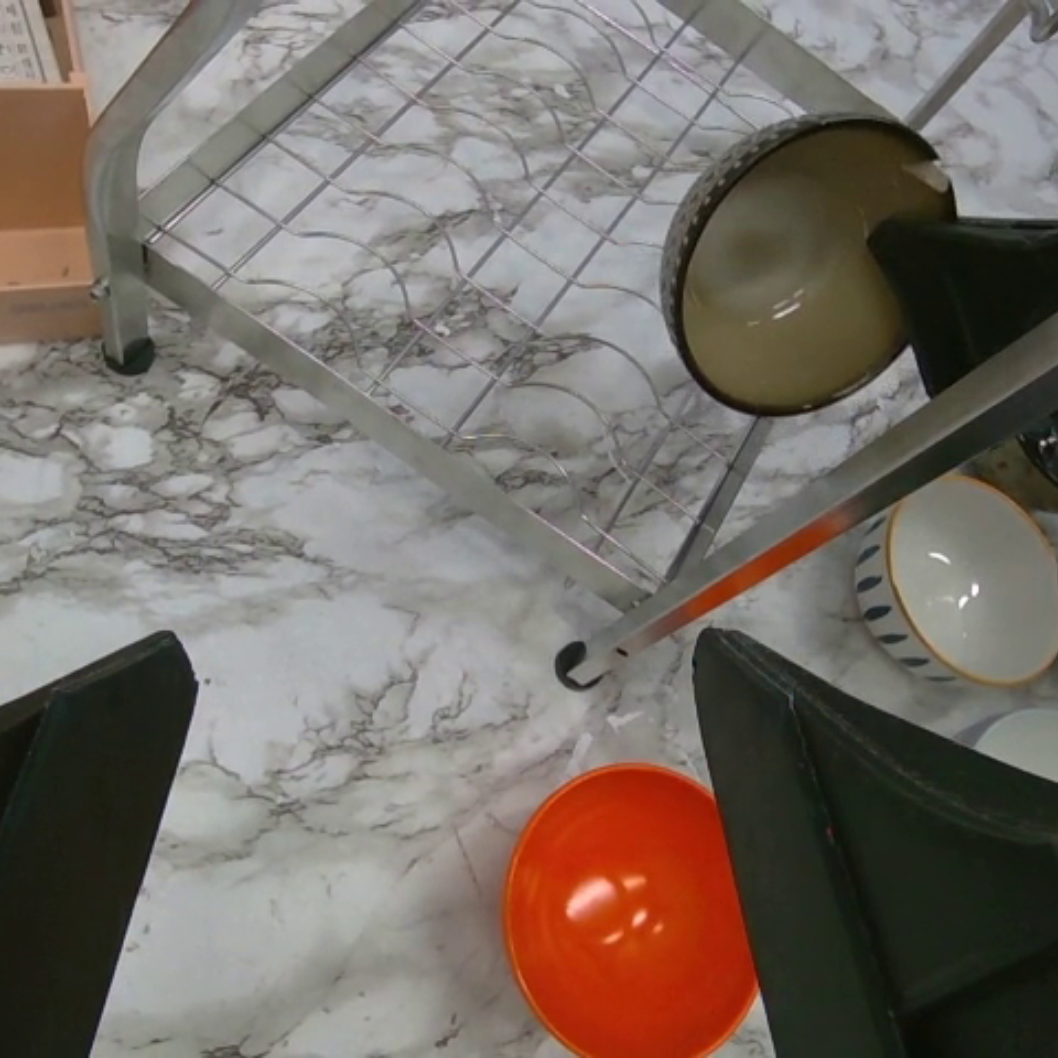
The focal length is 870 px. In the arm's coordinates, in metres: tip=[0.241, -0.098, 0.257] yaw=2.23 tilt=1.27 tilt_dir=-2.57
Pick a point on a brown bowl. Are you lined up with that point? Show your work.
Brown bowl: at (781, 314)
Going straight down, the gripper lands at: (315, 790)
Error right in the picture ~ 0.166 m
Error up in the picture ~ 0.180 m
Picture right, in the arm's axes = (cos(yaw), sin(yaw)) = (cos(2.23), sin(2.23)) = (-0.612, 0.790)
Picture up, in the arm's axes = (-sin(yaw), cos(yaw)) = (-0.790, -0.612)
Move = error right * picture right + error up * picture up = 0.166 * (-0.612, 0.790) + 0.180 * (-0.790, -0.612) = (-0.244, 0.021) m
New position = tip + move = (0.241, -0.098) + (-0.244, 0.021) = (-0.003, -0.077) m
Distance to move = sqrt((-0.244)**2 + 0.021**2) = 0.245 m
Lined up (within 0.02 m)? 0.245 >= 0.02, so no
